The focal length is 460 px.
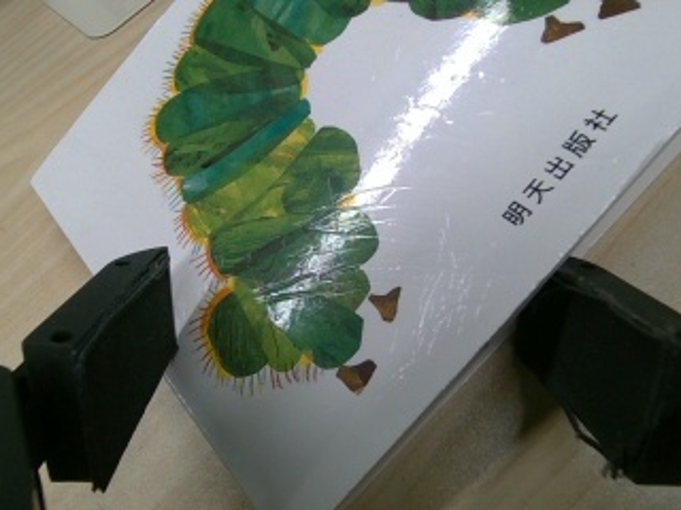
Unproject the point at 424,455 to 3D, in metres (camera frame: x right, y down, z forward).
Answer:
(0.018, 0.044, 0.102)

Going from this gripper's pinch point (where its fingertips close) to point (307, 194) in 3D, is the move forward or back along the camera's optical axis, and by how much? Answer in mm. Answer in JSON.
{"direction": "back", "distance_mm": 21}

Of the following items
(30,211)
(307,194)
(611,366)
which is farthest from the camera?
(30,211)

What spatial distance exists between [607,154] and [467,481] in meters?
0.069

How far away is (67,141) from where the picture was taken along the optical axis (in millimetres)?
136

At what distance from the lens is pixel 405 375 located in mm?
80

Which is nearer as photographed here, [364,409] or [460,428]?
[364,409]

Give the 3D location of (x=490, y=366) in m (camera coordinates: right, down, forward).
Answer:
(0.034, 0.026, 0.108)

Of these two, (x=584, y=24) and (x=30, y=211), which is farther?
(x=30, y=211)

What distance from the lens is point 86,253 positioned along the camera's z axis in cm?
11.4

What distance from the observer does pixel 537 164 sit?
8.3 cm

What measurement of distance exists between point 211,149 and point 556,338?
0.080 metres

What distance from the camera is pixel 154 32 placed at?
0.128 metres

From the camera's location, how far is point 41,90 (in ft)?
0.605

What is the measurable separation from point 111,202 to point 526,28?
0.102 meters

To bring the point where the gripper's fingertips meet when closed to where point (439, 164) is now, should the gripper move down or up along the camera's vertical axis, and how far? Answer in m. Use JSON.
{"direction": "up", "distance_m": 0.024}

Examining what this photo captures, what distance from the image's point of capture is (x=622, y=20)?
8.4 centimetres

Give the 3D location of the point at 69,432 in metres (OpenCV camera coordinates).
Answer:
(-0.038, 0.025, 0.061)

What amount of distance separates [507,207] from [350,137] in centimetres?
3.3

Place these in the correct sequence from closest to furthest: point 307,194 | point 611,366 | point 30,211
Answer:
point 611,366
point 307,194
point 30,211

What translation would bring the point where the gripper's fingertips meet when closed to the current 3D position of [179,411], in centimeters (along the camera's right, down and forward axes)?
(-4.3, 3.2, 0.1)

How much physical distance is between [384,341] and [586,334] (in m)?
0.032

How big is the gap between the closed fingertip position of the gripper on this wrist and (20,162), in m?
0.141

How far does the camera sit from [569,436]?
99mm

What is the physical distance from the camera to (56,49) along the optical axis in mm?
196
